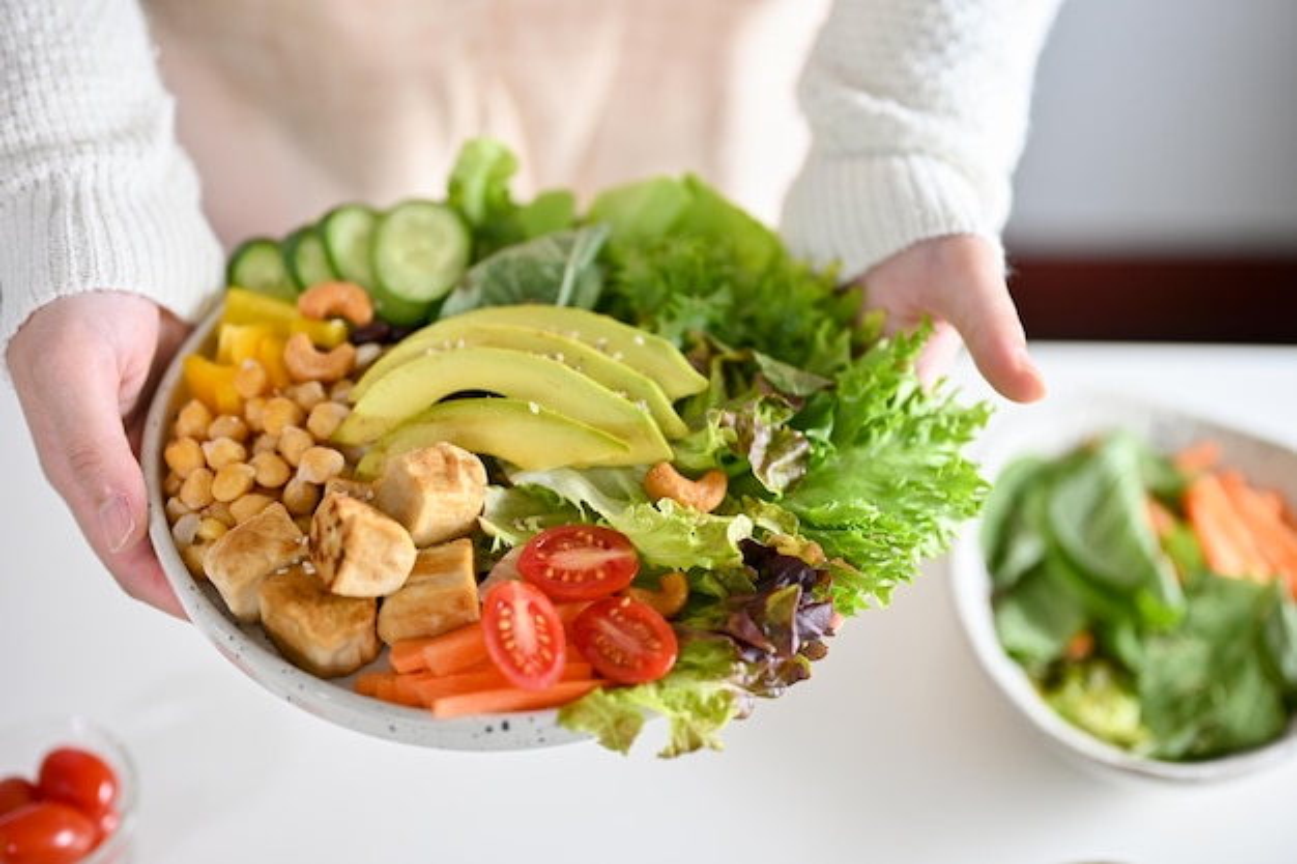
The avocado slice seen at (x=560, y=324): how long in cm?
10.3

Range to the white ceramic bowl seen at (x=266, y=651) in cm?
60.5

